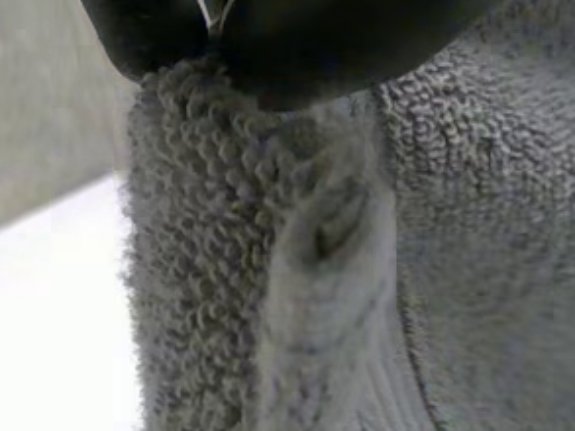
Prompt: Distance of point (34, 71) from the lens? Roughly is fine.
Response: 64 cm.

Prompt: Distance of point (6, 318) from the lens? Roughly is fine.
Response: 50 cm.

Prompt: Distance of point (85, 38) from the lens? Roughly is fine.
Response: 66 cm.

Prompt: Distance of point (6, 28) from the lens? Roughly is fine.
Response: 61 cm.

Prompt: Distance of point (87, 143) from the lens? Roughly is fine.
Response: 68 cm.

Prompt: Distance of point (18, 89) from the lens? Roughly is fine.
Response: 63 cm.

